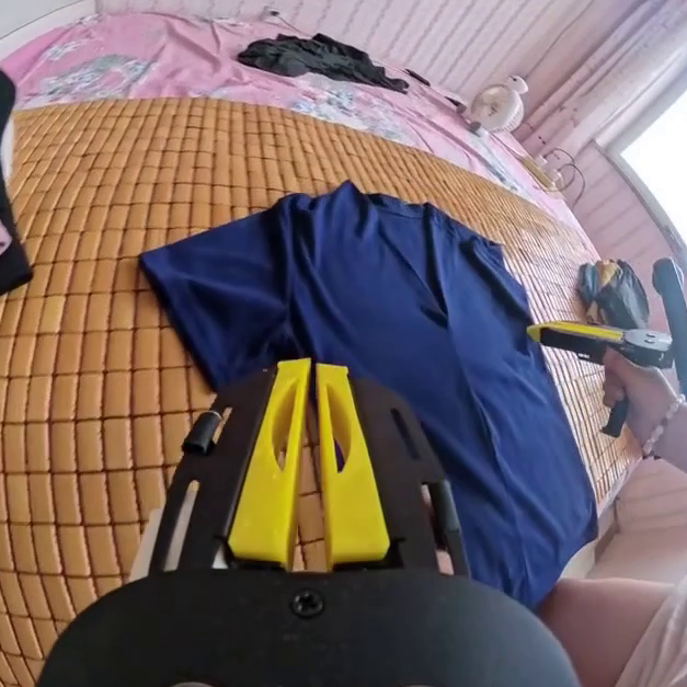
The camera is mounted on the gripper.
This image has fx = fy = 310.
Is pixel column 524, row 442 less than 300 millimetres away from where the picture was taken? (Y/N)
N.

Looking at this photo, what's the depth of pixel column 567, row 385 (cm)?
About 57.3 centimetres.

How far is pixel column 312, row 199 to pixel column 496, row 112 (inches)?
About 51.5 inches.

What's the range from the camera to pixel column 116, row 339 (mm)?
About 254 millimetres.

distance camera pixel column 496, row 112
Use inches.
About 42.9 inches.

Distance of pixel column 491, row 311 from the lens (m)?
About 0.533 metres.

